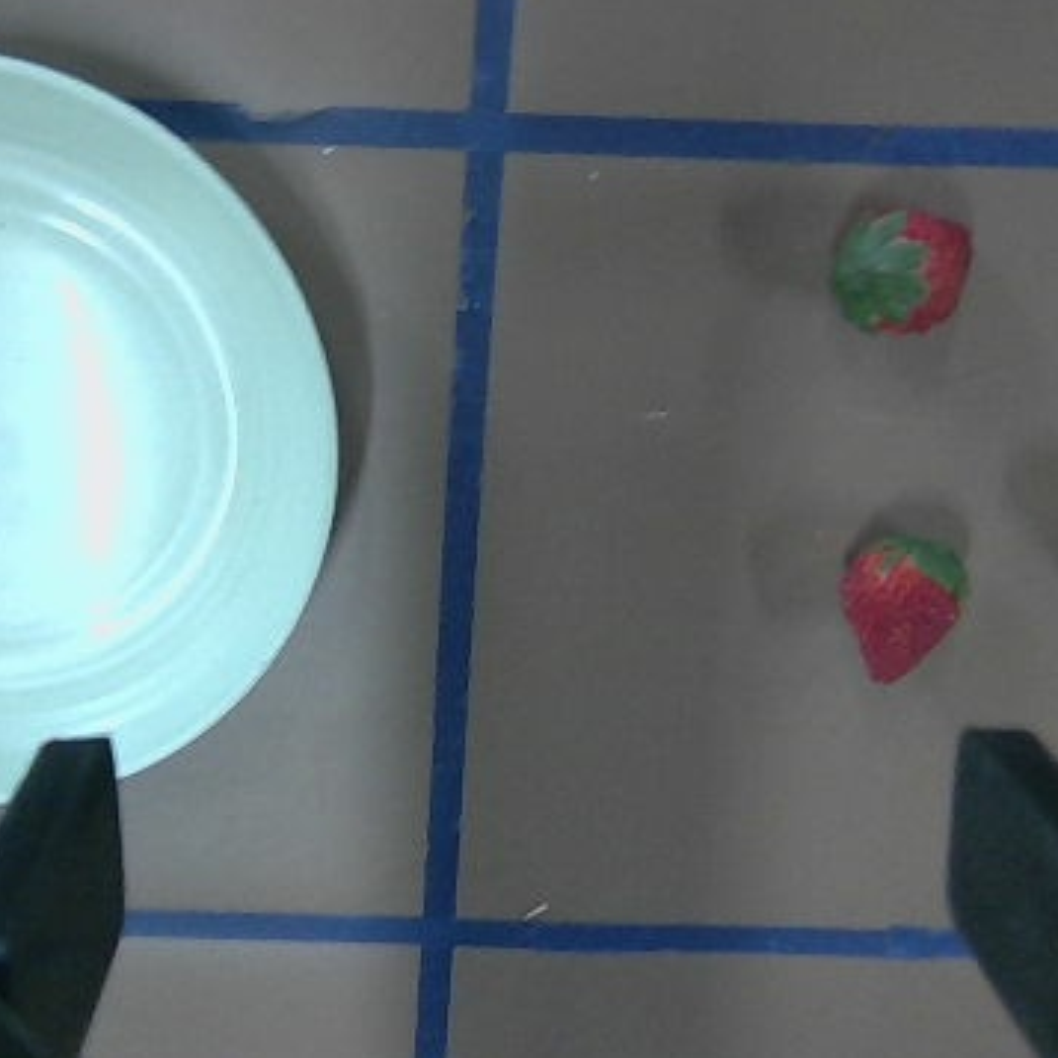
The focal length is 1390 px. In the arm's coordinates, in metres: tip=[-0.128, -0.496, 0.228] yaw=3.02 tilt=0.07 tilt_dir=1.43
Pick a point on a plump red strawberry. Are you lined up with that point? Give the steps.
Plump red strawberry: pixel (905, 585)
Where the gripper would land: (494, 349)
Offset right in the picture ≈ 0.107 m
Offset up in the picture ≈ -0.061 m
Picture right, in the arm's axes = (cos(yaw), sin(yaw)) = (cos(3.02), sin(3.02)) = (-0.993, 0.121)
Picture up, in the arm's axes = (-sin(yaw), cos(yaw)) = (-0.121, -0.993)
Move = offset right * picture right + offset up * picture up = 0.107 * (-0.993, 0.121) + (-0.061) * (-0.121, -0.993) = (-0.099, 0.074) m
New position = tip + move = (-0.128, -0.496) + (-0.099, 0.074) = (-0.227, -0.422) m
Length of the move = sqrt((-0.099)^2 + 0.074^2) = 0.124 m
Lined up (within 0.02 m)? 0.124 >= 0.02, so no
